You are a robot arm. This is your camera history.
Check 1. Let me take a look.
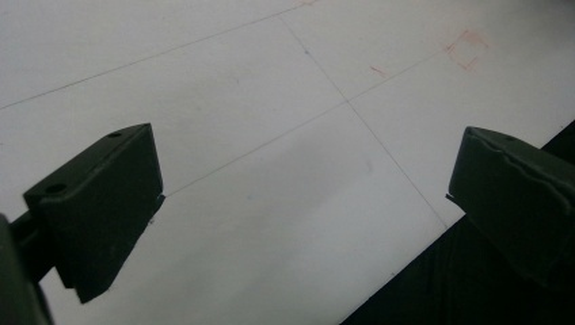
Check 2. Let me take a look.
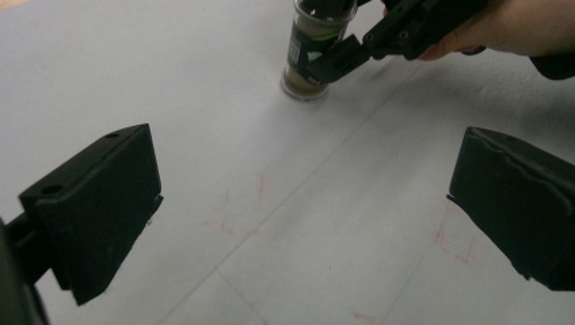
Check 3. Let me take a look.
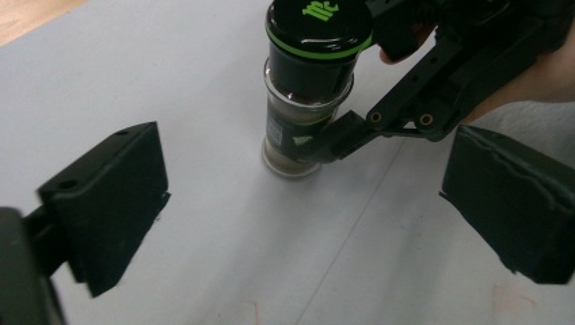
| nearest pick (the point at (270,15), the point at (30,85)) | The point at (270,15) |
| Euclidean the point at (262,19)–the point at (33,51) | 186mm |
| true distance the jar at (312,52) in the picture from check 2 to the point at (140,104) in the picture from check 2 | 135mm |
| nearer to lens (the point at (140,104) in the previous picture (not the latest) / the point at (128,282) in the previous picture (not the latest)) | The point at (128,282) in the previous picture (not the latest) |
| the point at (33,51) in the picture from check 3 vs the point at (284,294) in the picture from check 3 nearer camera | The point at (284,294) in the picture from check 3 |
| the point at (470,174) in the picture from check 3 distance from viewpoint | 81mm |
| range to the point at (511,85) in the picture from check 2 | 288mm |
